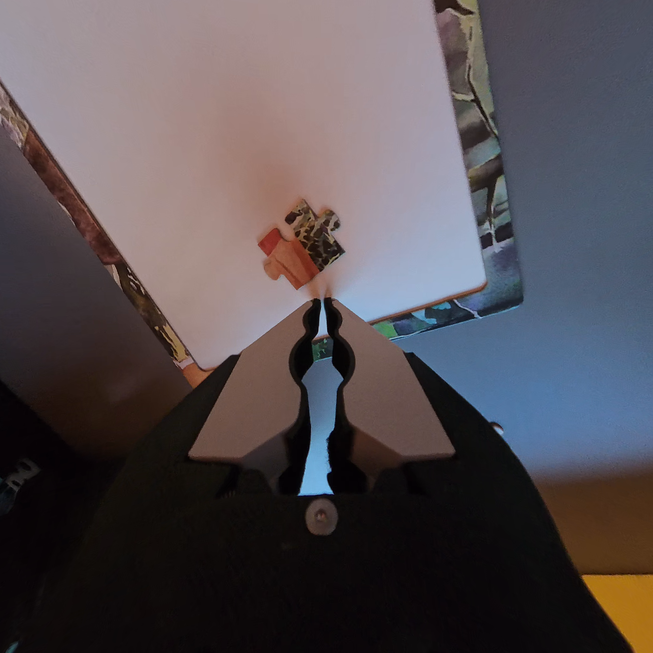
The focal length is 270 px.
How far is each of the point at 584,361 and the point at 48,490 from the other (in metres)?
0.428

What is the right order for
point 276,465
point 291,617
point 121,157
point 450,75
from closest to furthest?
point 291,617
point 276,465
point 450,75
point 121,157

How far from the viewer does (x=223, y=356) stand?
0.187 metres

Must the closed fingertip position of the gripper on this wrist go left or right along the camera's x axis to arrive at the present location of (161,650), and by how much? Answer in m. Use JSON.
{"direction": "left", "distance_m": 0.021}

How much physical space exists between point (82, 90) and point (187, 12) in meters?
0.064

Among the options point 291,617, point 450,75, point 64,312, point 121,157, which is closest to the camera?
point 291,617

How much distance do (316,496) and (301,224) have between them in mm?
120

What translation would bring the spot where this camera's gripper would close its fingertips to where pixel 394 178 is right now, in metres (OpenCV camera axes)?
(0.032, -0.053, -0.031)

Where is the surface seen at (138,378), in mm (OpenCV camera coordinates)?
(-145, 40, 212)

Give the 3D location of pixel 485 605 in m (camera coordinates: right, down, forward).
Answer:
(0.023, 0.041, 0.040)

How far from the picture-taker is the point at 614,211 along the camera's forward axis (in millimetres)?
114

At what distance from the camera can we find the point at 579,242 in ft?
0.397

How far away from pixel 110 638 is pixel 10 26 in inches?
8.88

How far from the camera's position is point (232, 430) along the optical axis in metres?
0.070

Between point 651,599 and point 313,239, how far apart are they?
33.2cm

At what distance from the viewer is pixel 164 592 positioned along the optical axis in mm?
42

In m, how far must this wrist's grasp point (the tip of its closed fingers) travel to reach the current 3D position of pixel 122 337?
0.152

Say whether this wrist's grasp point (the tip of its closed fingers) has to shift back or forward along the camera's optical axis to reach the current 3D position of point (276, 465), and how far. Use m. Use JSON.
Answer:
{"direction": "back", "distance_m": 0.083}

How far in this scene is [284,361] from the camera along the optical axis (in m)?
0.092

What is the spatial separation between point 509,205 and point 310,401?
6.17 inches

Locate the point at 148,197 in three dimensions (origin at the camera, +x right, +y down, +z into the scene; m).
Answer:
(-0.095, -0.069, 0.147)

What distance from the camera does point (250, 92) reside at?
0.118 metres

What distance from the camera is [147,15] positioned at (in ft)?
0.368

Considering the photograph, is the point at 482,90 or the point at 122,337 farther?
the point at 122,337

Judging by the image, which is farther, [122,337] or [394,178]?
[122,337]

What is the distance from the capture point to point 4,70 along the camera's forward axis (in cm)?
13.1
